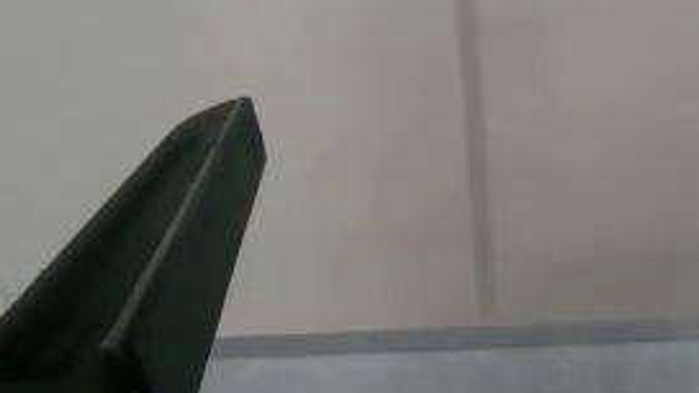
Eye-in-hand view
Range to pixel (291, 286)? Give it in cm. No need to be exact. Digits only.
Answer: 74
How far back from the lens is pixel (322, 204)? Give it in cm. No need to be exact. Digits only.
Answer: 65
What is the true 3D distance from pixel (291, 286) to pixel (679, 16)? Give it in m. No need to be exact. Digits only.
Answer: 0.41
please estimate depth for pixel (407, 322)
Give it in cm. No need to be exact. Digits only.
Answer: 77
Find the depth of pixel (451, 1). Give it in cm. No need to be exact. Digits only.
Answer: 50
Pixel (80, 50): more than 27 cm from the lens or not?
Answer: yes
